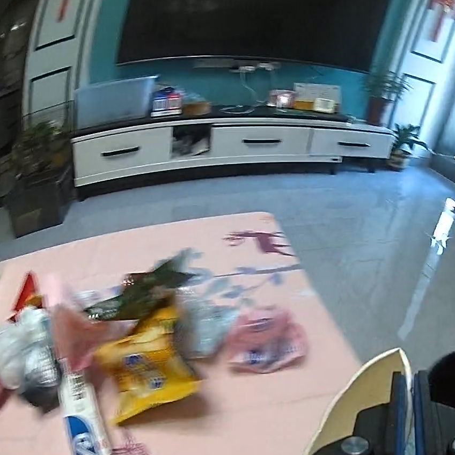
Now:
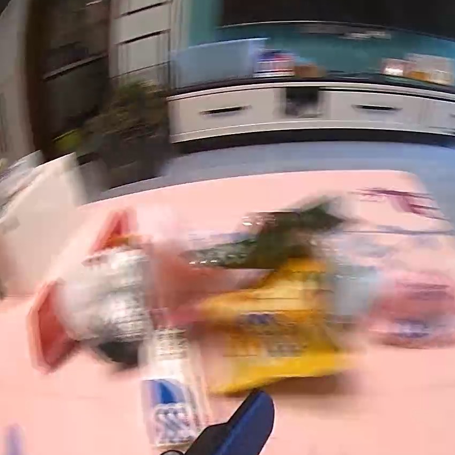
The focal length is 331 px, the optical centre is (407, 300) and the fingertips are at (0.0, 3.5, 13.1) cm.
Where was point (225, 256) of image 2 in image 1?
[102, 312]
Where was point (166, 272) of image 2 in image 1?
[62, 329]
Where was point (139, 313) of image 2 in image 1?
[50, 363]
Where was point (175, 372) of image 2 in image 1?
[83, 408]
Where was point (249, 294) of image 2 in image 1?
[126, 340]
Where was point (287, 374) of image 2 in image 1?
[158, 401]
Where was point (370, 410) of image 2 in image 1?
[225, 427]
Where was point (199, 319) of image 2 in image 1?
[92, 364]
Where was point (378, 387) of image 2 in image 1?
[231, 408]
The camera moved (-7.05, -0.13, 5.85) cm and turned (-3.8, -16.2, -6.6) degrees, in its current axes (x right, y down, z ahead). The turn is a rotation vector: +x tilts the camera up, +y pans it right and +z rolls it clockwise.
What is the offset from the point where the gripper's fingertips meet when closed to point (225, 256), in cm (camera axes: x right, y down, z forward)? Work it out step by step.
Match in image 1: (102, 312)
Lens distortion: too large to triangulate
Depth: about 21.3 cm
Right of the camera: about -13.3 cm
Down from the camera: about -3.2 cm
Offset = (right, down, depth) - fingertips = (-13.3, -3.2, 21.3) - (0.0, 3.5, 13.1) = (-13.3, -6.7, 8.2) cm
Between the fingers? no
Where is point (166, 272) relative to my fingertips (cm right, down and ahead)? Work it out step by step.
Match in image 1: (62, 329)
Lens distortion: too large to triangulate
Depth: about 17.7 cm
Right of the camera: about -16.1 cm
Down from the camera: about -1.9 cm
Offset = (right, down, depth) - fingertips = (-16.1, -1.9, 17.7) - (0.0, 3.5, 13.1) = (-16.1, -5.4, 4.6) cm
Between the fingers? no
